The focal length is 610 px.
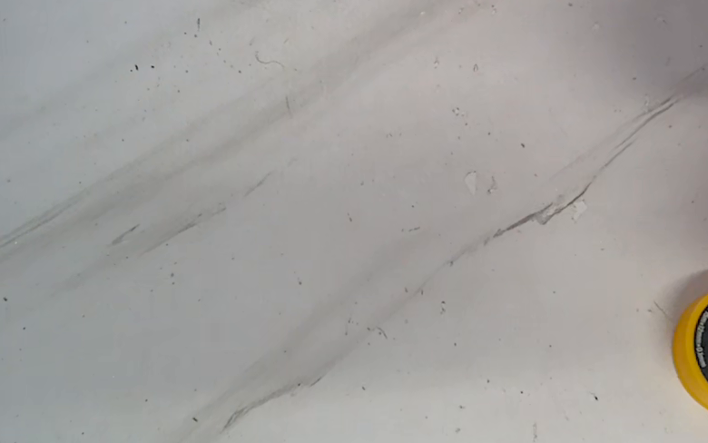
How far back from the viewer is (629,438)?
0.845 ft

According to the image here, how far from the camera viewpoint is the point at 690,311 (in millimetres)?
254

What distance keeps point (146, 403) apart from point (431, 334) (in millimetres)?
140

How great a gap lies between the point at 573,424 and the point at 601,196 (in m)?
0.10

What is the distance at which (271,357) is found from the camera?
0.30 m

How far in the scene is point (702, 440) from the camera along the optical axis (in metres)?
0.25

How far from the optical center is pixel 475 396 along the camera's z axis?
278 millimetres

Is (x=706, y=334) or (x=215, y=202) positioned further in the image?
(x=215, y=202)

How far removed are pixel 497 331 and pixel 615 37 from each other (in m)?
0.16

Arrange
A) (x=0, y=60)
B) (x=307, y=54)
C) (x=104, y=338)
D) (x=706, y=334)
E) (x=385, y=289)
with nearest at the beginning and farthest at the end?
(x=706, y=334)
(x=385, y=289)
(x=104, y=338)
(x=307, y=54)
(x=0, y=60)

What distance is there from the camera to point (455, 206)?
30.7 centimetres

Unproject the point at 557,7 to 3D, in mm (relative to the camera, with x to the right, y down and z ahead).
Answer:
(114, -110, 327)

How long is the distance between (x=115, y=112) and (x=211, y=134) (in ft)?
0.19

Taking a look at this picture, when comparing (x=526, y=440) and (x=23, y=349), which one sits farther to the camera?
(x=23, y=349)

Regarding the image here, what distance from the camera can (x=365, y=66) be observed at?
1.113 ft

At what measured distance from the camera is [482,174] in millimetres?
309

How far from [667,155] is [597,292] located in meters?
0.08

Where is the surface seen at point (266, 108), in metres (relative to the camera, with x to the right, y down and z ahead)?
(-0.044, -0.056, 0.344)

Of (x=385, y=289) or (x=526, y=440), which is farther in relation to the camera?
(x=385, y=289)

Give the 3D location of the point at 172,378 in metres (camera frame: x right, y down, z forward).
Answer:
(-0.085, 0.072, 0.312)

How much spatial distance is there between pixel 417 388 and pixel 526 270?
7.4 centimetres

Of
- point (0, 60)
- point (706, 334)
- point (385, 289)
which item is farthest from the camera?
point (0, 60)

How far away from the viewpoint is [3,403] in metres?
0.33
